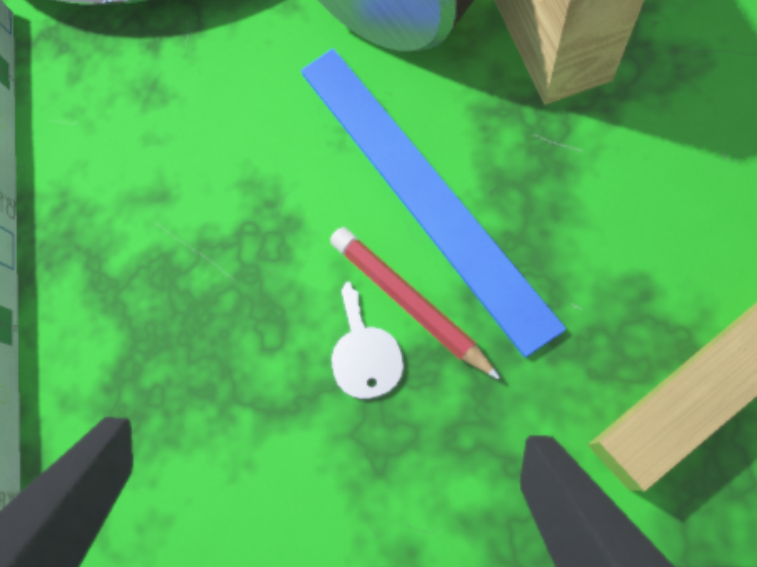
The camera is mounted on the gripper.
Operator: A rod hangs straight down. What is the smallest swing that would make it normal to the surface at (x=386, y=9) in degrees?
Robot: 90°
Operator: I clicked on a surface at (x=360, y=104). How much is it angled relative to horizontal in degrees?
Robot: 0°
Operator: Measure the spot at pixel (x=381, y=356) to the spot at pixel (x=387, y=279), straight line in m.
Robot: 0.030 meters
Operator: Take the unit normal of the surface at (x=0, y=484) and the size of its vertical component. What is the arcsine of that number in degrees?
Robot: 0°
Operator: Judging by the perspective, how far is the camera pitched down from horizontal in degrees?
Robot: 71°
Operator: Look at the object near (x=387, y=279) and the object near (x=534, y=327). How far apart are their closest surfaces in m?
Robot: 0.012 meters
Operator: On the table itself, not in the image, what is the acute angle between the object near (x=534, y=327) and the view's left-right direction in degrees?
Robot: 56°
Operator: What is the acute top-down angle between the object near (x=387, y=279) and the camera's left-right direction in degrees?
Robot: 44°
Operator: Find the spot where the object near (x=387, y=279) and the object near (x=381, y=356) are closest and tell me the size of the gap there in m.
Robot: 0.006 meters
